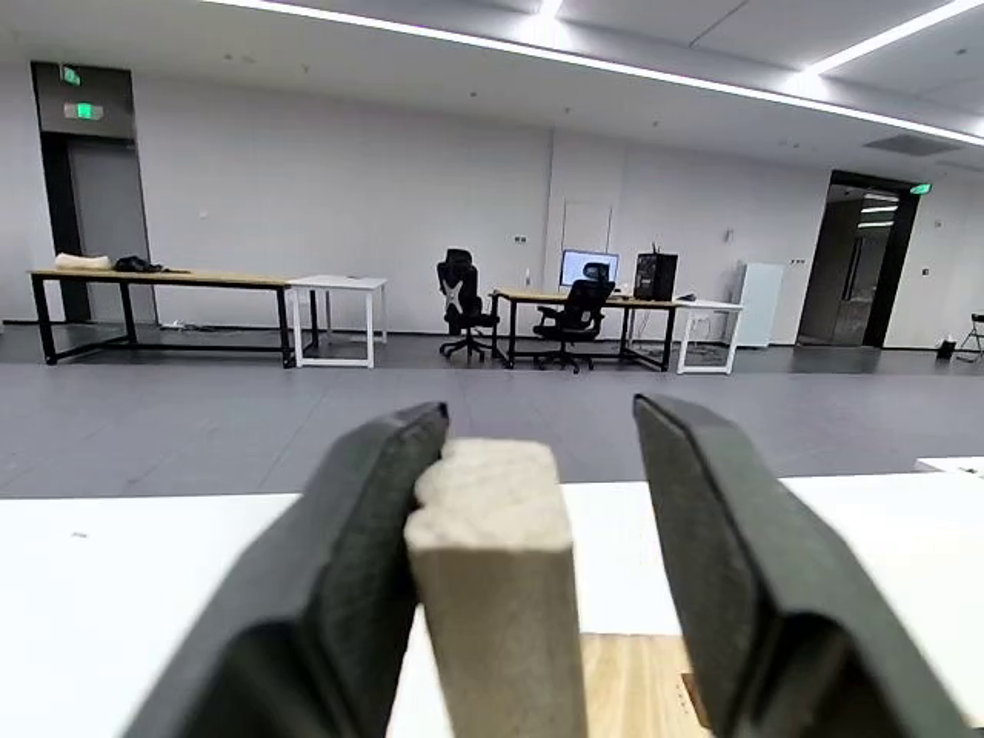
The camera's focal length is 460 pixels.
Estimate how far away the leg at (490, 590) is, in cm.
7.1
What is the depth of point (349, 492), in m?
0.063
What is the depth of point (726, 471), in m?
0.069
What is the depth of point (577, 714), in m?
0.082
